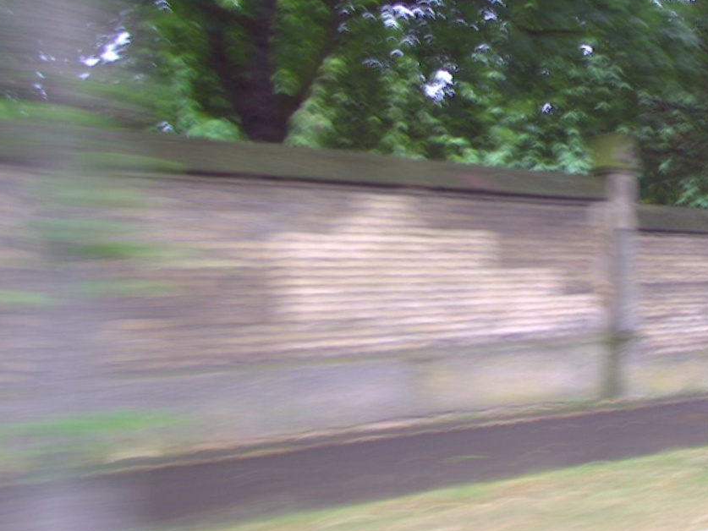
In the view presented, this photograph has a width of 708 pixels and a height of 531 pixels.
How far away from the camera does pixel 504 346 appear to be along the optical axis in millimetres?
8964

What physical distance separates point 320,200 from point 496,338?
250 centimetres

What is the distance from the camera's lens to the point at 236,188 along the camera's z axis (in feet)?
24.5

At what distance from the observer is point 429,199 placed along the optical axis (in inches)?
337

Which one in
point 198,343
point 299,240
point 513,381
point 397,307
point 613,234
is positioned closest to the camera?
point 198,343

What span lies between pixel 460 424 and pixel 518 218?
2402 mm

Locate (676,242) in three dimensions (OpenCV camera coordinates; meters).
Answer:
(4.22, -0.31, 10.58)

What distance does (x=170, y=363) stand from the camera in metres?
7.21

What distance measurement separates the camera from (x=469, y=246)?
878 centimetres

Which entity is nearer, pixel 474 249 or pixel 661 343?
pixel 474 249

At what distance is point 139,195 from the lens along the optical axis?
7.07 meters

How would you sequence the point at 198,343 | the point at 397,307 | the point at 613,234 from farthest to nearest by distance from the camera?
the point at 613,234
the point at 397,307
the point at 198,343

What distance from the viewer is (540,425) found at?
808cm

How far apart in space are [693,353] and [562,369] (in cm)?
250

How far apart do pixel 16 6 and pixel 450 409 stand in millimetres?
6262

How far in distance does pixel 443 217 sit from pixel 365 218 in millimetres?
920

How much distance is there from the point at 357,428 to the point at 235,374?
50.3 inches

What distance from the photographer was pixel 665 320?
412 inches

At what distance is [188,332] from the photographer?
7.23 metres

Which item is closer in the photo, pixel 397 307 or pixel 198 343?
pixel 198 343

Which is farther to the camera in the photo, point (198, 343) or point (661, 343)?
point (661, 343)

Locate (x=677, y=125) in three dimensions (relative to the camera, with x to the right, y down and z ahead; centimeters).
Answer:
(643, -271, 1605)

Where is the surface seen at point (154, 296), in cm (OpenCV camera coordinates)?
(-158, 24, 714)
